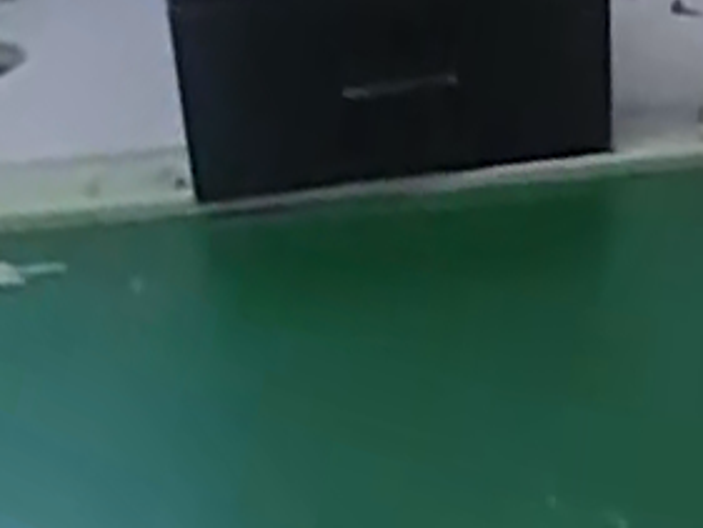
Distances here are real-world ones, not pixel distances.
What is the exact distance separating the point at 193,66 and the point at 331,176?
0.254 ft

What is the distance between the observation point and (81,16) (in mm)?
823

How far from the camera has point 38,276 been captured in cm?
69.1

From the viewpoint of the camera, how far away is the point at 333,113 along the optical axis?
2.371ft

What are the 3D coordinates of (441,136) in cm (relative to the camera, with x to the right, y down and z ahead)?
(3.9, -5.5, 73.2)

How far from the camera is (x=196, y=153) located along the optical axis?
731mm

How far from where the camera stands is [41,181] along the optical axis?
768 millimetres

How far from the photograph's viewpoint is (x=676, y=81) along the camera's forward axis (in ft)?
3.328

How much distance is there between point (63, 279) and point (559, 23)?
0.252 m

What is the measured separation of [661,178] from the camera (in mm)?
731

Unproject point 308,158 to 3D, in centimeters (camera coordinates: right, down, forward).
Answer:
(-1.8, -4.6, 74.0)

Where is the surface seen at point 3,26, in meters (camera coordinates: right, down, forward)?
(-0.183, -0.125, 0.900)

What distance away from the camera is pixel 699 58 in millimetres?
971

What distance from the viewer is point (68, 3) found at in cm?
84.1
